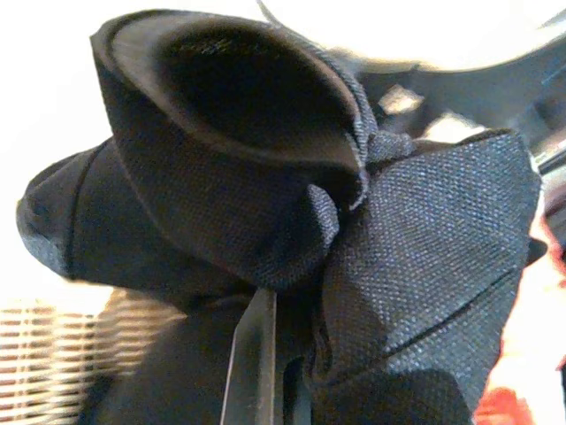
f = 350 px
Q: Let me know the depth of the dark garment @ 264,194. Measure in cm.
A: Roughly 6.5 centimeters.
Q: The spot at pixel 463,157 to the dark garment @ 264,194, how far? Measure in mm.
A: Roughly 40 millimeters.
